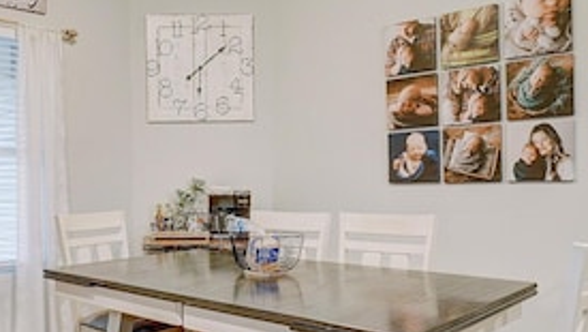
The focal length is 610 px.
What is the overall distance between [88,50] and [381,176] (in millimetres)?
2033

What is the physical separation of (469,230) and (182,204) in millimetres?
1748

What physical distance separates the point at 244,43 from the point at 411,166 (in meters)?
1.42

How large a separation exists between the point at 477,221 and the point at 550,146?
1.70 feet

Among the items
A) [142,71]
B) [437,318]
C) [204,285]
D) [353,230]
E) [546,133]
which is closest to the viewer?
[437,318]

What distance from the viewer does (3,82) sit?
3.39 m

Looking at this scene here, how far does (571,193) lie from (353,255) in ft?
3.89

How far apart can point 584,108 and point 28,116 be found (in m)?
2.92

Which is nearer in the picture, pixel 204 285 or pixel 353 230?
pixel 204 285

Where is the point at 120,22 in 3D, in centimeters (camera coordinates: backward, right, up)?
(-415, -120, 100)

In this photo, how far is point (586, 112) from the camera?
3383mm

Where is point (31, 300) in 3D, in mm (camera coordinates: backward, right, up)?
(-3405, -1559, -806)

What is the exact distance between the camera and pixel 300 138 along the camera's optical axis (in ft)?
14.0

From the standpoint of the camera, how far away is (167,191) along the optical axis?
4201mm

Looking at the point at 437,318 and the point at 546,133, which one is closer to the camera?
the point at 437,318

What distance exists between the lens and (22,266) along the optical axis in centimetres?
339

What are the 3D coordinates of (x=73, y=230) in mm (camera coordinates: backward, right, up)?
(-2854, -1073, -313)

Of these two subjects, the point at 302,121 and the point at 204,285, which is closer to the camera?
the point at 204,285

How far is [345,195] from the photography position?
161 inches

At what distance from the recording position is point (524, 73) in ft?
11.5

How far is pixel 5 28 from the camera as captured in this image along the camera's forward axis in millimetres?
3389

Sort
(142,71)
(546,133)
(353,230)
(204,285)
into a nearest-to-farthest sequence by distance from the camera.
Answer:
(204,285), (353,230), (546,133), (142,71)

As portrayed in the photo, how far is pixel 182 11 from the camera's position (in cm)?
427
